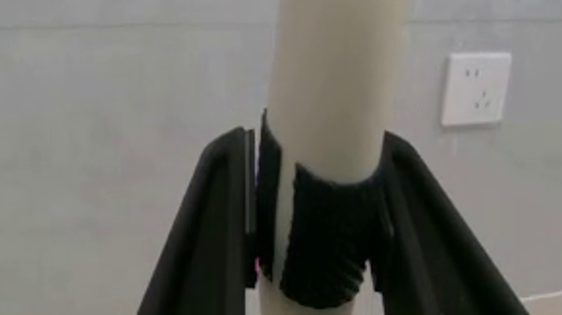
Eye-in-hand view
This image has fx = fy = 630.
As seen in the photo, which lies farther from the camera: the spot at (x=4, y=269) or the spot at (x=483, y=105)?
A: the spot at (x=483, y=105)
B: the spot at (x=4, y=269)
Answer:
A
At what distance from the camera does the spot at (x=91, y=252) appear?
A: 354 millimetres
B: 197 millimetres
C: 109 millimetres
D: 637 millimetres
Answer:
D
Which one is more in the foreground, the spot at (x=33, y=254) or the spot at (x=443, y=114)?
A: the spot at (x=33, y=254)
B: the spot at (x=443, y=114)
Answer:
A
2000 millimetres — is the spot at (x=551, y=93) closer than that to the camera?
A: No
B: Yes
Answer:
B
